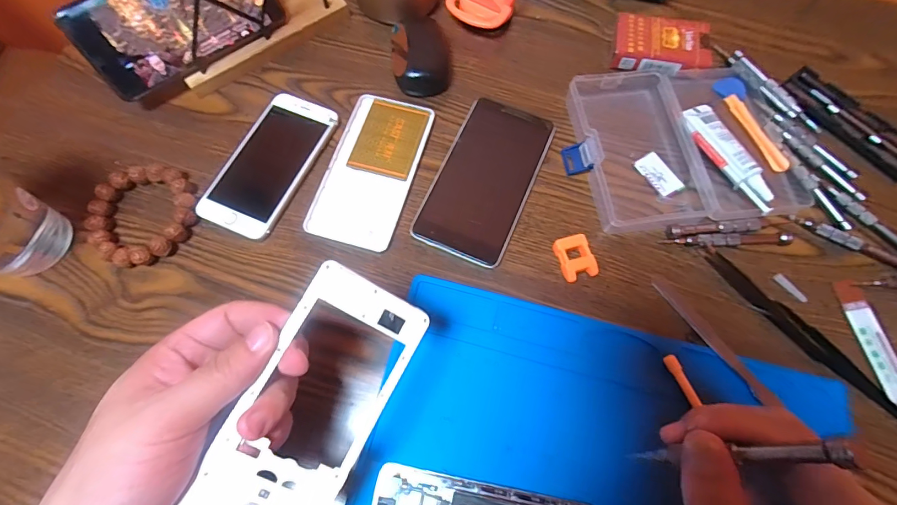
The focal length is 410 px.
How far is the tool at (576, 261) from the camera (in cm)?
32.5
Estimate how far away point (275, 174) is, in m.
0.352
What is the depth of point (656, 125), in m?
0.343
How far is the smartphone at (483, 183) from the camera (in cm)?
35.3
